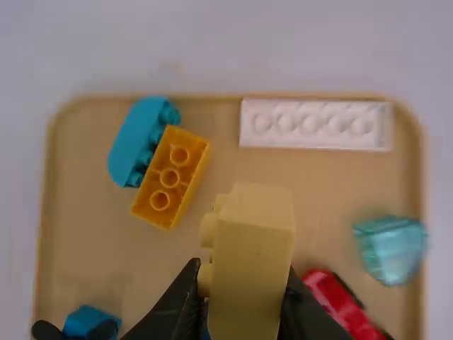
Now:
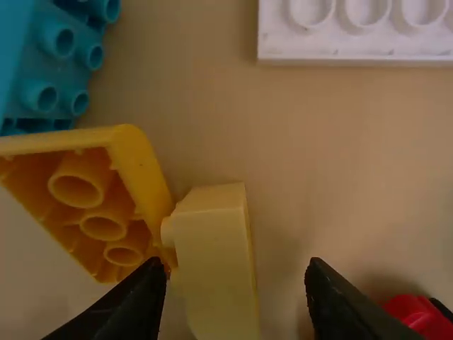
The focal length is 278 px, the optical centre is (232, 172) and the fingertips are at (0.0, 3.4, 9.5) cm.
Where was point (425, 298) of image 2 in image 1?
[329, 271]
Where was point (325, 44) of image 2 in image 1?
[270, 139]
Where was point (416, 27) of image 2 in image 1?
[311, 133]
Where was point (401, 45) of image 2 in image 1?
[304, 141]
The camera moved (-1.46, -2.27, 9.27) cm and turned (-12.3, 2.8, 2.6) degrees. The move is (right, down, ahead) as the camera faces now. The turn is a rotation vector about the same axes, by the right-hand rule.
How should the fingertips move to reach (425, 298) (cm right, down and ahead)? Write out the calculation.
Same point in image 1: (329, 271)
Lens distortion: small
Corrected for the turn = (329, 271) rotated by (12.3, -2.8, -2.6) degrees = (312, 203)
Disparity in x = 312 - 425 = -113 px
Pixels from centre = 312 - 232 = 80 px
Depth = (focal length * move right - pixels from centre * move ahead) / disparity = (278 * (-1.46) - 80 * 9.27) / (-113) = (-405.88 - 741.6) / (-113) = -1147.48 / (-113) = 10.2 cm
Right of the camera = (x - centre x) * depth / focal length = (425 - 232) * 10.2 / 278 = 7.1 cm
Down from the camera = (y - centre y) * depth / focal length = (298 - 172) * 10.2 / 278 = 4.6 cm
From the fingertips = (right, down, depth) - fingertips = (7.1, 4.6, 10.2) - (0.0, 3.4, 9.5) = (7.1, 1.2, 0.7) cm
Between the fingers? no
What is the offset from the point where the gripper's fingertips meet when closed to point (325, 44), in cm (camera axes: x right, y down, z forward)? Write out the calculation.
Same point in image 1: (270, 139)
Lens distortion: small
Corrected for the turn = (270, 139) rotated by (12.3, -2.8, -2.6) degrees = (255, 75)
Disparity in x = 255 - 325 = -70 px
Pixels from centre = 255 - 232 = 23 px
Depth = (focal length * move right - pixels from centre * move ahead) / disparity = (278 * (-1.46) - 23 * 9.27) / (-70) = (-405.88 - 213.21) / (-70) = -619.09 / (-70) = 8.8 cm
Right of the camera = (x - centre x) * depth / focal length = (325 - 232) * 8.8 / 278 = 2.9 cm
Down from the camera = (y - centre y) * depth / focal length = (44 - 172) * 8.8 / 278 = -4.1 cm
From the fingertips = (right, down, depth) - fingertips = (2.9, -4.1, 8.8) - (0.0, 3.4, 9.5) = (2.9, -7.5, -0.7) cm
Between the fingers? no
